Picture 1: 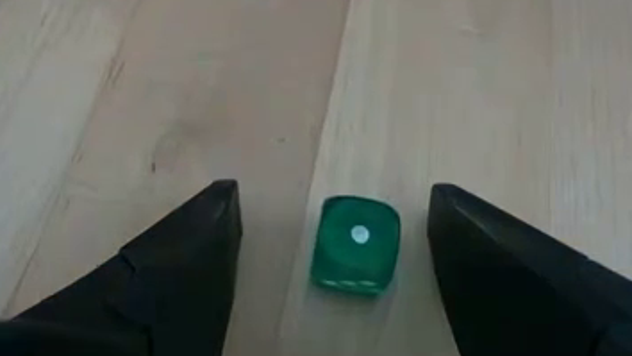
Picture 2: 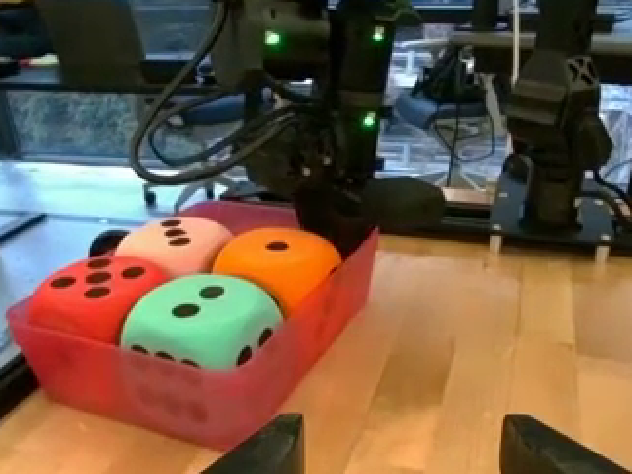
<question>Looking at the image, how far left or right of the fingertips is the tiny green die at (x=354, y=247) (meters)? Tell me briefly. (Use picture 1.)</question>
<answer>Probably 0.004m right.</answer>
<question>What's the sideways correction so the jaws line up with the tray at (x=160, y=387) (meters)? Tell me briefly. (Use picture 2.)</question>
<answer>About 0.119m left.</answer>
